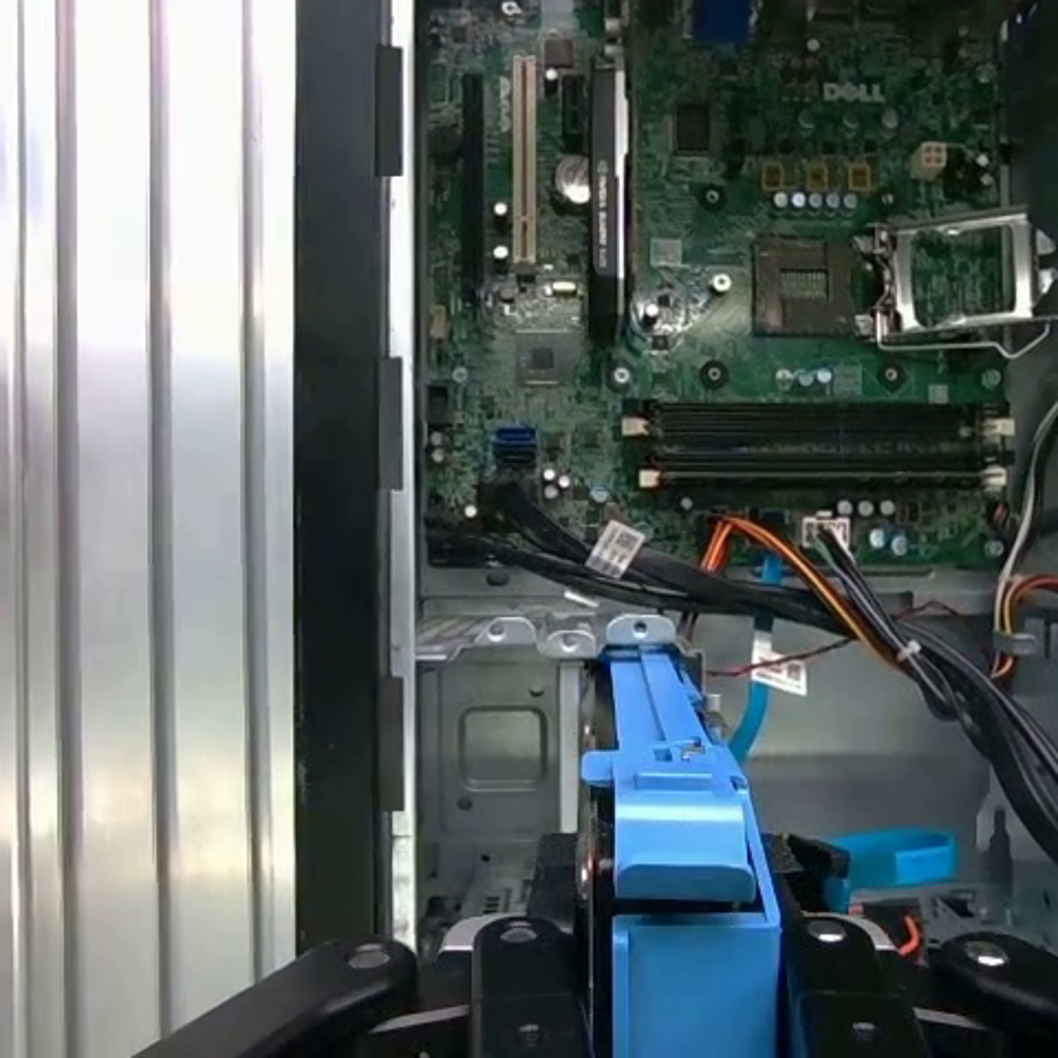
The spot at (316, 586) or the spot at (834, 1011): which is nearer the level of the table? the spot at (316, 586)
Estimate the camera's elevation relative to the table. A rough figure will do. 38cm
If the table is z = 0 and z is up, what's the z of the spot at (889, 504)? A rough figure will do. 3cm
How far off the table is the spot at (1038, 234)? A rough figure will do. 4cm
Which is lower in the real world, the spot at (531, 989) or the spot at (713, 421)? the spot at (713, 421)
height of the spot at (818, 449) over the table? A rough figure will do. 3cm
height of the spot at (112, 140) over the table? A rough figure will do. 0cm
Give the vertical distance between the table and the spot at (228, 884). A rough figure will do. 0cm
